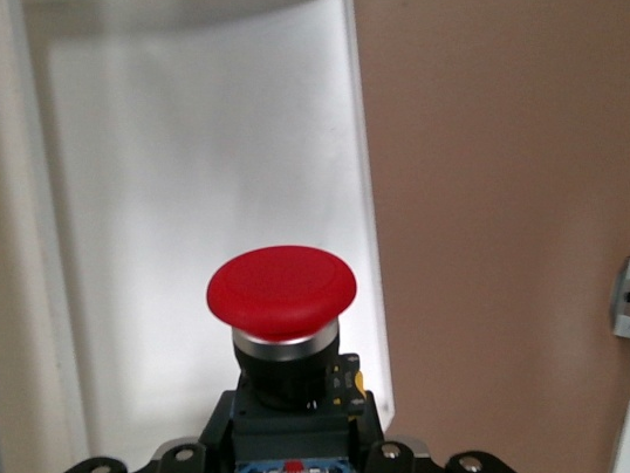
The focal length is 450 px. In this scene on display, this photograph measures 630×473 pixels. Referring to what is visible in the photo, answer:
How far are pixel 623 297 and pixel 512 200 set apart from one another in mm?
153

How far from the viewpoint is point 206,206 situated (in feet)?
0.849

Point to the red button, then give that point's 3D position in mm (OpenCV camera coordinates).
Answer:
(283, 288), at (-8, 13, 115)

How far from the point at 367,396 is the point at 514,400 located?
0.352 m

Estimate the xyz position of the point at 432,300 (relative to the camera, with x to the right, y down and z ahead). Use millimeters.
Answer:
(110, 60, 420)

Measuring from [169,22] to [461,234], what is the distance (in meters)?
0.297

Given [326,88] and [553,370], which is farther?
[553,370]

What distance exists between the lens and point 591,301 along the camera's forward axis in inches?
17.23

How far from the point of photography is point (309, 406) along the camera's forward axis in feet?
0.405

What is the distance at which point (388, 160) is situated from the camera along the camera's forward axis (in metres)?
0.409

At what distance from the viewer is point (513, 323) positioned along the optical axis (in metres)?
0.428

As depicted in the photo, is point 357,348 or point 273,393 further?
point 357,348

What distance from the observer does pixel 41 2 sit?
24.5 cm

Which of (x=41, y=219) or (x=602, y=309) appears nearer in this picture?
(x=41, y=219)

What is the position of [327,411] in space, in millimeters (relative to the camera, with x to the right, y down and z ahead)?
(3, 48, 122)

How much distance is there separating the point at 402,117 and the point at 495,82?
0.315ft

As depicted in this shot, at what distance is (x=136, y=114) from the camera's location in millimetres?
253

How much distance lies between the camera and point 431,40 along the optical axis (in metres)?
0.408
